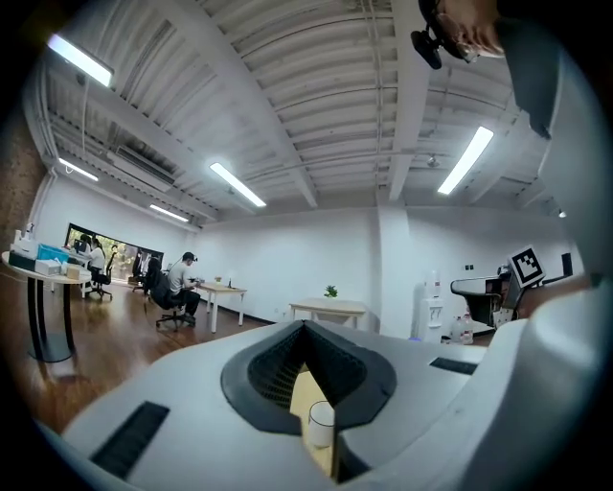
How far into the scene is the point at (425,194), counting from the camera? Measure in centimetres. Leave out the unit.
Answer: 229.5
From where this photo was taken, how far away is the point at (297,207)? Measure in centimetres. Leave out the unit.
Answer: 316.5
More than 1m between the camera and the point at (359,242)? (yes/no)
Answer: yes
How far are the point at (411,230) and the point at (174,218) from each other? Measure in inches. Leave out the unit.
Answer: 237.2
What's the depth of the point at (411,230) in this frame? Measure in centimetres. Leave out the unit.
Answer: 233.7
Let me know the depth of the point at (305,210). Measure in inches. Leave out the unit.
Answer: 121.3
